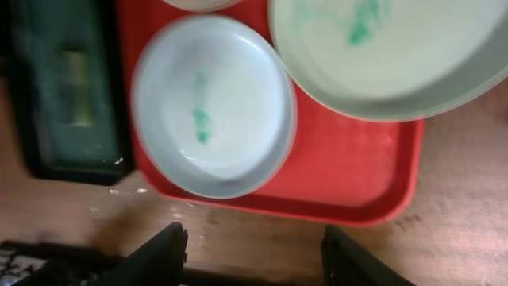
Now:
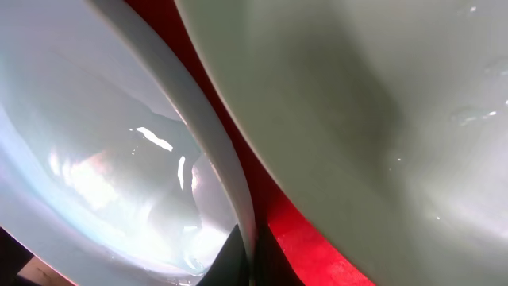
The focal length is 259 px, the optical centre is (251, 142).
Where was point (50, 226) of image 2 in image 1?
[166, 140]
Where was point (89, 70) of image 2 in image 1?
[227, 56]
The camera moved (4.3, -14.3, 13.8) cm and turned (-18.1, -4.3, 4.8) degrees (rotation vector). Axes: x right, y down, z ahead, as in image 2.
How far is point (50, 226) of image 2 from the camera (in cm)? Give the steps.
Match in image 1: (166, 140)
Lens distortion: small
With the camera's turn undone = (166, 140) rotated by (18.1, 4.3, -4.8) degrees = (180, 63)
Disparity in y = 63 - 226 = -163 px
Pixels from centre = 63 - 142 = -79 px
Depth = (focal length * move down - pixels from centre * move ahead) / disparity = (259 * (-14.3) - (-79) * 13.8) / (-163) = (-3703.7 - (-1090.2)) / (-163) = -2613.5 / (-163) = 16.0 cm
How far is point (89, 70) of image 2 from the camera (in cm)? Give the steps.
Match in image 1: (227, 56)
Lens distortion: small
With the camera's turn undone = (227, 56) rotated by (18.1, 4.3, -4.8) degrees = (232, -46)
Disparity in x = 232 - 89 = 143 px
Pixels from centre = 232 - 251 = -19 px
Depth = (focal length * move right - pixels from centre * move ahead) / disparity = (259 * 4.3 - (-19) * 13.8) / 143 = (1113.7 - (-262.2)) / 143 = 1375.9 / 143 = 9.6 cm
